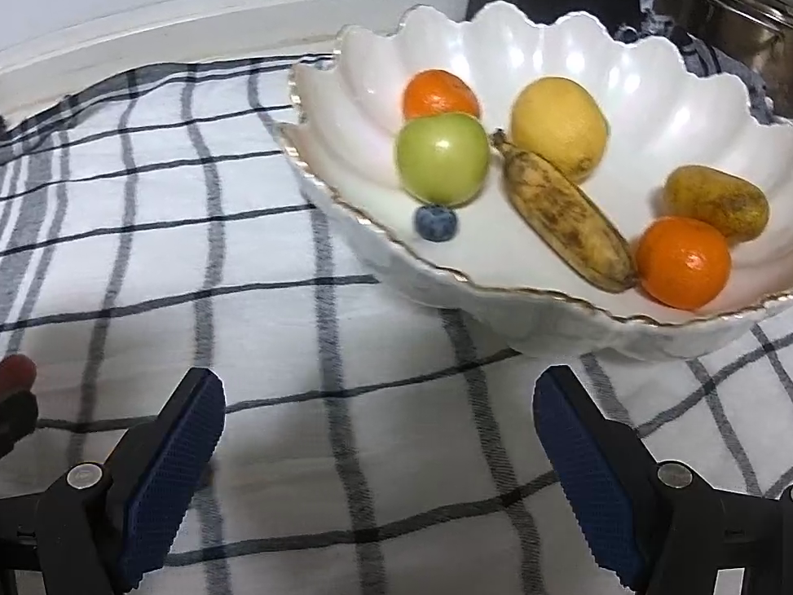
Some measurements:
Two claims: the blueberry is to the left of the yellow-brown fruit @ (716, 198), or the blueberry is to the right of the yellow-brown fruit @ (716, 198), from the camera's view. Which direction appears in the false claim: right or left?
right
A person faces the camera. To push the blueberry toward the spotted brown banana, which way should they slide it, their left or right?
left
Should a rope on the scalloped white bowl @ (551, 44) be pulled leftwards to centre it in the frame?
yes
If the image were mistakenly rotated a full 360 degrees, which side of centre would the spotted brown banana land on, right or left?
right
